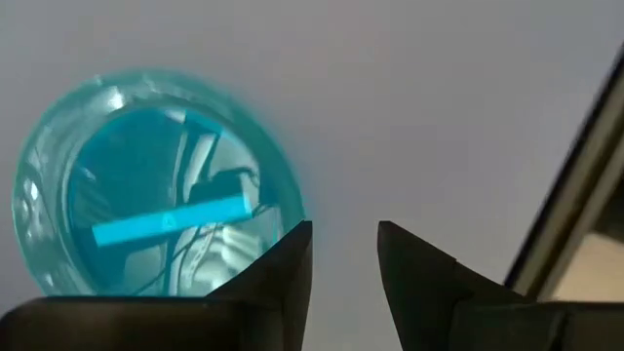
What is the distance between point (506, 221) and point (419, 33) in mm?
102

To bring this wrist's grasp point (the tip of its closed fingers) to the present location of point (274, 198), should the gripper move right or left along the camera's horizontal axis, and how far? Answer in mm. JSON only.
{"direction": "left", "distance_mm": 32}

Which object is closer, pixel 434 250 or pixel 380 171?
pixel 434 250

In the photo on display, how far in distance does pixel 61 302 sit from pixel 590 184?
7.71 inches

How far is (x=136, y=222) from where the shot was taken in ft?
0.584

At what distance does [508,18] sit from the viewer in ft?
0.456

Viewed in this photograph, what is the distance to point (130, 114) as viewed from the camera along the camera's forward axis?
0.542 ft

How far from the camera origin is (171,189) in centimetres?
17.1

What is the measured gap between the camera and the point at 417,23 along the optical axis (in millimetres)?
143

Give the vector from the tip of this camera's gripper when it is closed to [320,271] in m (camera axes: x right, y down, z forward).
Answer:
(-0.007, 0.033, 0.066)

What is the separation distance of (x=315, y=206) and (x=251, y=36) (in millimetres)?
90

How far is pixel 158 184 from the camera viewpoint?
0.171 meters

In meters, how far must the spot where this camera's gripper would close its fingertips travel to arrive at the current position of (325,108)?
0.071

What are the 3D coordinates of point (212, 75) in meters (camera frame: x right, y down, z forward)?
(-0.051, -0.051, 0.157)

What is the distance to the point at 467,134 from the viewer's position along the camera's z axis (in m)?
0.152

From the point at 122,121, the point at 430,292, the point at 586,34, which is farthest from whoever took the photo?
the point at 122,121

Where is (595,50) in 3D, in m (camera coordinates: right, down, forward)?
(0.124, -0.057, 0.139)

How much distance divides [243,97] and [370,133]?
66 millimetres

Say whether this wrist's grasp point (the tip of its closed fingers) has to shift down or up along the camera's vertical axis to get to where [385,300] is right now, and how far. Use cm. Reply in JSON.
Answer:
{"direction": "down", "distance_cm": 4.9}

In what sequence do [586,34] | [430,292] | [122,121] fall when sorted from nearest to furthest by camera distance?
[430,292], [586,34], [122,121]

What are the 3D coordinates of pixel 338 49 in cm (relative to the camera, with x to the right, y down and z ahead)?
(1.1, -6.1, 14.9)

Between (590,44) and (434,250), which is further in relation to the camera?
(590,44)

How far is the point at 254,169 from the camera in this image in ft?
0.539

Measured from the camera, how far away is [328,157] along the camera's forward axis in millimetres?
161

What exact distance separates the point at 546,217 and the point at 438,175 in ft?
0.186

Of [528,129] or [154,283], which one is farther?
[154,283]

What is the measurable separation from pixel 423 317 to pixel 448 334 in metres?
0.010
